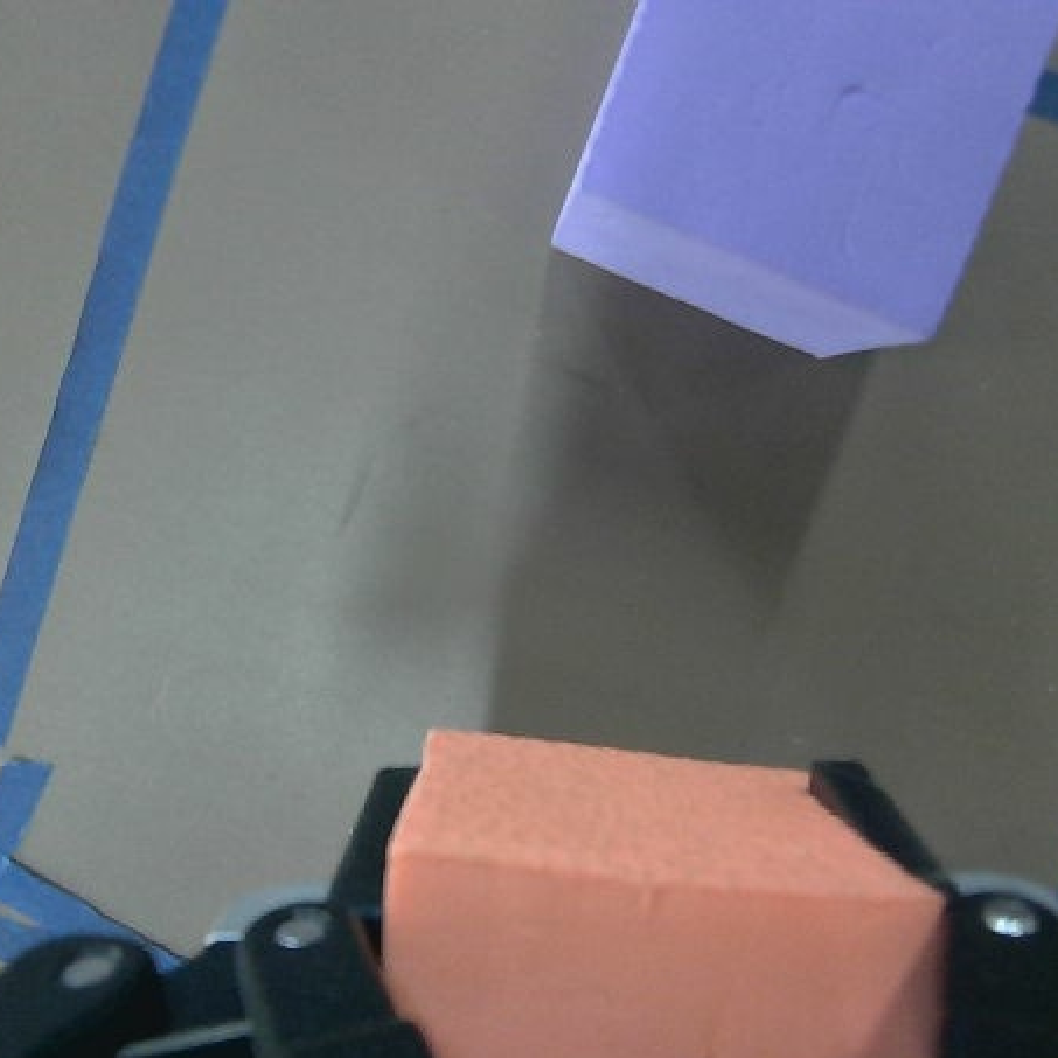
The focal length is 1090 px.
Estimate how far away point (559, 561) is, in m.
0.24
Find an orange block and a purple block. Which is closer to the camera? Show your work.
Orange block: at (655, 921), depth ~ 11.5 cm
Purple block: at (809, 145), depth ~ 17.0 cm
Compare the depths: 11.5 < 17.0
Closer to the camera: orange block
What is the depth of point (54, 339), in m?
0.23
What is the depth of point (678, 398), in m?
0.23
